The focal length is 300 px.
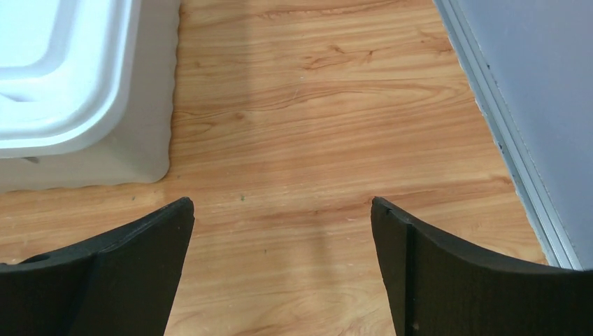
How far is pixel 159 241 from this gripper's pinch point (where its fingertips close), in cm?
5.8

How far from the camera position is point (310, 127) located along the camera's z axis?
314 millimetres

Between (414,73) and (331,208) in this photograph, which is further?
(414,73)

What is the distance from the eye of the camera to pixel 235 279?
26.1 cm

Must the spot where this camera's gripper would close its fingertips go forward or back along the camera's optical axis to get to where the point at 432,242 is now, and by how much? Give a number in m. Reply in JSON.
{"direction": "back", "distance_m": 0.061}

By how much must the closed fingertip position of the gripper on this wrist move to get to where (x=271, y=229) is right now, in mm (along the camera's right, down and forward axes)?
(-14, 39, 128)

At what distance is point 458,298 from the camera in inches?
2.78

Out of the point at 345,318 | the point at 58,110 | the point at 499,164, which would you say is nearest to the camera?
the point at 58,110

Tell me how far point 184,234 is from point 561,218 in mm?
375

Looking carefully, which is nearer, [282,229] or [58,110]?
[58,110]

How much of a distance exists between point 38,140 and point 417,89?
13.07 inches

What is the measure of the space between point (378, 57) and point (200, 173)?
23.9 centimetres

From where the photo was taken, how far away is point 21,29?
0.500ft

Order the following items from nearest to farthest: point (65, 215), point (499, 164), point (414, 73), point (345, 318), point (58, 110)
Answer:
point (58, 110), point (345, 318), point (65, 215), point (499, 164), point (414, 73)

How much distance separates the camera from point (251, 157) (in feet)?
0.99

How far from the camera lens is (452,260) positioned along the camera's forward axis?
0.244 feet

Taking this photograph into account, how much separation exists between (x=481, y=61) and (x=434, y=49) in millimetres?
74

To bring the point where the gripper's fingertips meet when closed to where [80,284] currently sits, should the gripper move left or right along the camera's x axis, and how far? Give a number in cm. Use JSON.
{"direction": "left", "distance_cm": 4.5}

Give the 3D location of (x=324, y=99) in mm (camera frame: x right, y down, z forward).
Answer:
(33, -72, 326)

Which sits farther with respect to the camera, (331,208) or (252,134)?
(252,134)

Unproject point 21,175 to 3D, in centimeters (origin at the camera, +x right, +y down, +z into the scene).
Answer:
(-21.4, 0.7, 23.4)

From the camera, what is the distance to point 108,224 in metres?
0.27

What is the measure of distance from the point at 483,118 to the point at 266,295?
28.8 centimetres

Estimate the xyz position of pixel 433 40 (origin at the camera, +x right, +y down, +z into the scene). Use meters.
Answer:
(0.168, -0.150, 0.359)

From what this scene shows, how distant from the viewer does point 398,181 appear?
0.30 m

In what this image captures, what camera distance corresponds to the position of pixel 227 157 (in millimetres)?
300

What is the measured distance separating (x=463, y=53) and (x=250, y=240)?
1.133 feet
